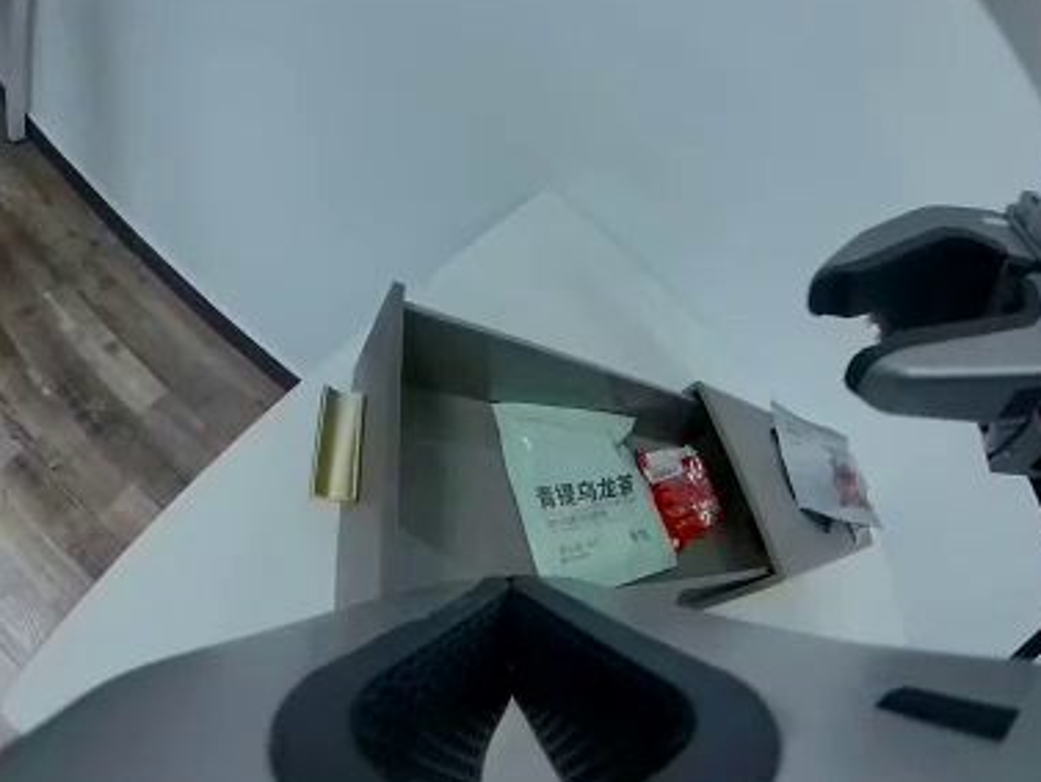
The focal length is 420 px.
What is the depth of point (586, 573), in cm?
17.8
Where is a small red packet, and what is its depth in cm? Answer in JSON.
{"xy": [686, 498], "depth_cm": 23.2}
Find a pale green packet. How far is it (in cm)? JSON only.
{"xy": [589, 509], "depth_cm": 20.0}
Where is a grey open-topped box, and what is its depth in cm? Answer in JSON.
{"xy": [434, 512], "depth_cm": 16.1}
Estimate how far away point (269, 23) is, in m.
0.49
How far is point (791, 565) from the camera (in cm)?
18.5
